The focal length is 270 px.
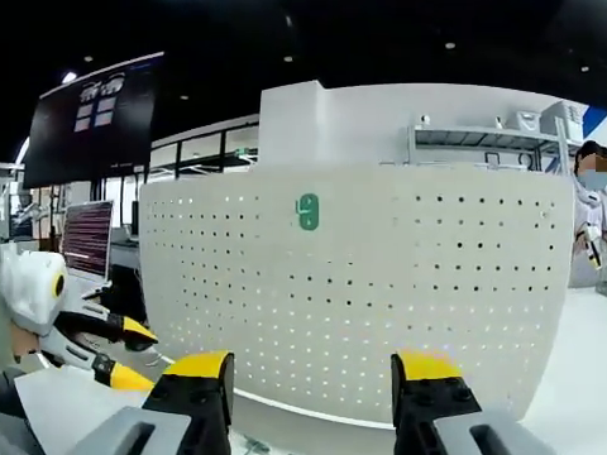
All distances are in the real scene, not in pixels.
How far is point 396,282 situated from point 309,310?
0.386 ft

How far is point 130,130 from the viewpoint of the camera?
1.826ft

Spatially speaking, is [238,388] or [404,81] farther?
[404,81]

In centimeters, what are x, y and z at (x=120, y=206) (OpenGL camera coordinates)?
(-380.3, 44.5, -463.6)

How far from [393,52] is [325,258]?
8.994ft

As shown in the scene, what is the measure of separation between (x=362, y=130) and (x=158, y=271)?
2693 millimetres

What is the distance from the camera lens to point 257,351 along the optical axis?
1.225 ft

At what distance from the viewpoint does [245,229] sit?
36.5 centimetres

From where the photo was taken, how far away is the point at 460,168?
0.26 metres

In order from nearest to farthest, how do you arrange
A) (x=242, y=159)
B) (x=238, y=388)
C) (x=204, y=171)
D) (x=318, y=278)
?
(x=318, y=278)
(x=238, y=388)
(x=242, y=159)
(x=204, y=171)

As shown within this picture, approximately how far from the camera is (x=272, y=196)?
0.35 metres

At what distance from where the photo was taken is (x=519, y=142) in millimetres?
1857

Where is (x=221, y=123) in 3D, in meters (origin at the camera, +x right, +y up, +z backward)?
(-1.329, 1.702, -3.999)

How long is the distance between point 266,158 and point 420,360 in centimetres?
297.6

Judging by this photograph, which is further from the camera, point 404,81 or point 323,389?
point 404,81

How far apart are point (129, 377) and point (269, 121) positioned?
3025 mm

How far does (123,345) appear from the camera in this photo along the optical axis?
0.49 metres

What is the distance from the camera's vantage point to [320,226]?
324 mm

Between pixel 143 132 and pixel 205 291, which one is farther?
pixel 143 132

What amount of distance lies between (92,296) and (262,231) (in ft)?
1.87

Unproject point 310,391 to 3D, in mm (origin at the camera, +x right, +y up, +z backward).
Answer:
(10, -242, -344)

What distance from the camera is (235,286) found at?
0.38 m

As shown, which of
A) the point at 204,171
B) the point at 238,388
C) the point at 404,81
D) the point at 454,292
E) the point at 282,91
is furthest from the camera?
the point at 204,171
